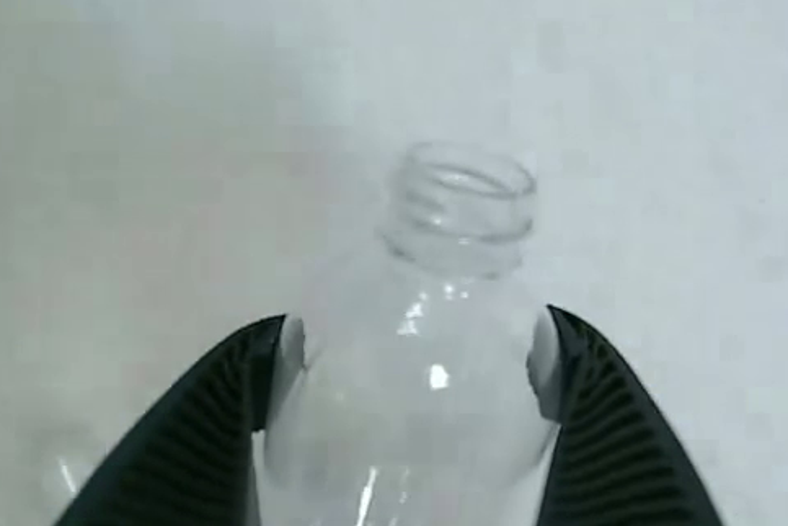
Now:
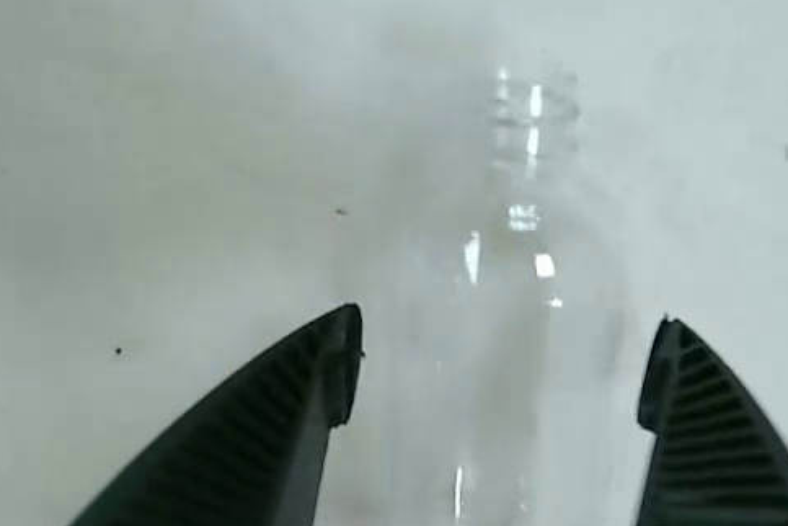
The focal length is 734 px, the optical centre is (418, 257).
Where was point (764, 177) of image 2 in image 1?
out of view
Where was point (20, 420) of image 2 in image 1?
out of view
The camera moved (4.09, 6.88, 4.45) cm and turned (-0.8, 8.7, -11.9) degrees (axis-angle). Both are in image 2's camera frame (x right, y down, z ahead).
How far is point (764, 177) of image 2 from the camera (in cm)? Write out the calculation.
Match in image 1: out of view, so can't triangulate
Depth by eye: about 14.8 cm
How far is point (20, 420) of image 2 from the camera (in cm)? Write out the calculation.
Match in image 1: out of view, so can't triangulate
Depth by eye: about 16.0 cm
